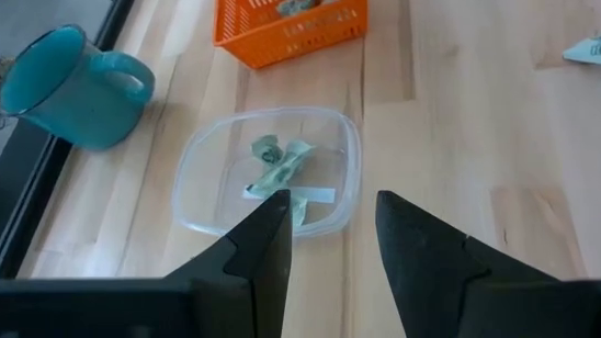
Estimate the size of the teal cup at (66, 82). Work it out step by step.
Real span ≈ 13.8 cm
Endpoints: (17, 56), (136, 121)
Span in pixels = sqrt((136 - 17)^2 + (121 - 56)^2) = 136 px
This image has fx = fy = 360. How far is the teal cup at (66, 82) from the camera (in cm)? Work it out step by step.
Depth = focal length * real span / span in pixels = 360 * 13.8 / 136 = 36.5 cm
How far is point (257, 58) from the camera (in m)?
0.355
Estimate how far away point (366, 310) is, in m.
0.234
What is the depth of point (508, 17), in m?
0.297
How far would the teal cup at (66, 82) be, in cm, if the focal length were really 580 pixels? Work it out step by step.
Depth = focal length * real span / span in pixels = 580 * 13.8 / 136 = 58.9 cm
